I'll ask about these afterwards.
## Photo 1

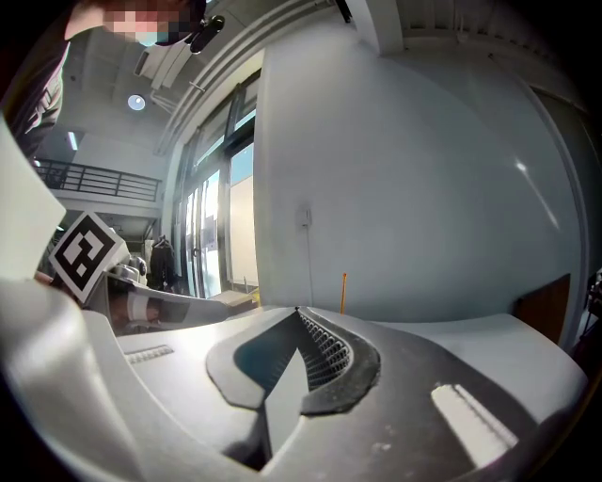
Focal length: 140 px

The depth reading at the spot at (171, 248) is 2.606 metres.
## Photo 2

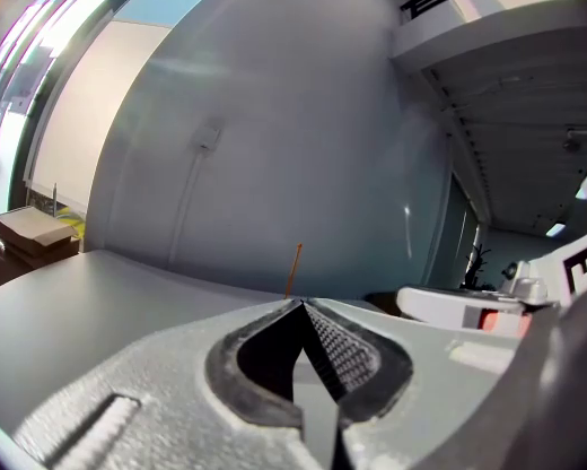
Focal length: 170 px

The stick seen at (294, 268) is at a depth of 0.766 metres.
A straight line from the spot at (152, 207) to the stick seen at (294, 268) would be 0.616 metres long.
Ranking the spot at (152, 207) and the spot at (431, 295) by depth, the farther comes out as the spot at (152, 207).
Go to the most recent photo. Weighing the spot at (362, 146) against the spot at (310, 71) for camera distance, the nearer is the spot at (310, 71).
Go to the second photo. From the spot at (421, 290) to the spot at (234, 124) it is 0.730 metres.
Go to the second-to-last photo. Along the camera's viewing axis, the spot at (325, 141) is 0.723 metres out.
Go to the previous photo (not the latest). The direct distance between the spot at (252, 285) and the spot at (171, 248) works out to 2.809 metres.
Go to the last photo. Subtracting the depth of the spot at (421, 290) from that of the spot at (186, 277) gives 0.449 metres.
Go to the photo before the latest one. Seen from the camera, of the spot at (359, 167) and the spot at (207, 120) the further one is the spot at (207, 120).
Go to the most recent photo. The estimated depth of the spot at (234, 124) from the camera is 0.564 metres.
